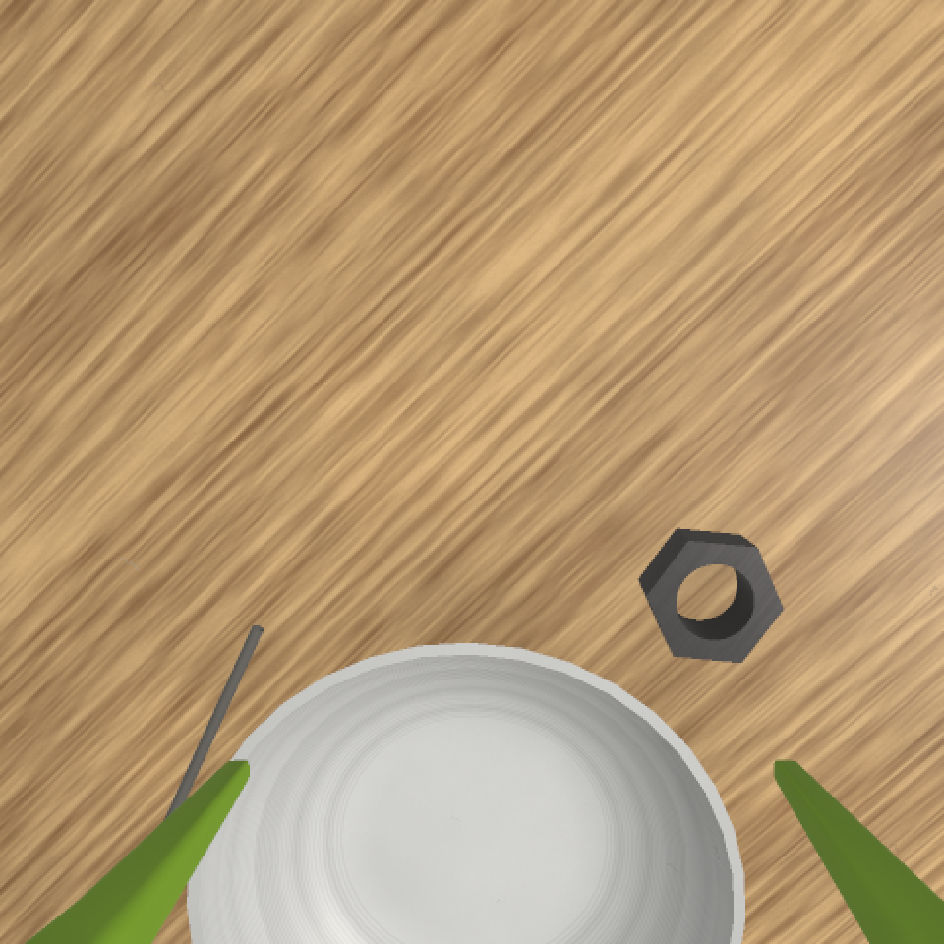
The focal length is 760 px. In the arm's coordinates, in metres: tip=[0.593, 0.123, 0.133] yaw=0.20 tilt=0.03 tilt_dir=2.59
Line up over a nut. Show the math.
Nut: pixel (732, 622)
Spot straight below the gripper: (519, 601)
Offset right in the picture ≈ 0.059 m
Offset up in the picture ≈ -0.003 m
Picture right, in the arm's axes = (cos(yaw), sin(yaw)) = (cos(0.20), sin(0.20)) = (0.980, 0.199)
Picture up, in the arm's axes = (-sin(yaw), cos(yaw)) = (-0.199, 0.980)
Move = offset right * picture right + offset up * picture up = 0.059 * (0.980, 0.199) + (-0.003) * (-0.199, 0.980) = (0.058, 0.009) m
New position = tip + move = (0.593, 0.123) + (0.058, 0.009) = (0.651, 0.132) m
Distance to move = sqrt(0.058^2 + 0.009^2) = 0.059 m
Lined up already (within 0.02 m)? 0.059 >= 0.02, so no
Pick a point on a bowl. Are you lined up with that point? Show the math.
Bowl: pixel (469, 815)
Spot straight below the gripper: (519, 601)
Offset right in the picture ≈ -0.015 m
Offset up in the picture ≈ -0.063 m
Picture right, in the arm's axes = (cos(yaw), sin(yaw)) = (cos(0.20), sin(0.20)) = (0.980, 0.199)
Picture up, in the arm's axes = (-sin(yaw), cos(yaw)) = (-0.199, 0.980)
Move = offset right * picture right + offset up * picture up = -0.015 * (0.980, 0.199) + (-0.063) * (-0.199, 0.980) = (-0.002, -0.065) m
New position = tip + move = (0.593, 0.123) + (-0.002, -0.065) = (0.591, 0.058) m
Distance to move = sqrt((-0.002)^2 + (-0.065)^2) = 0.065 m
Lined up (within 0.02 m)? 0.065 >= 0.02, so no
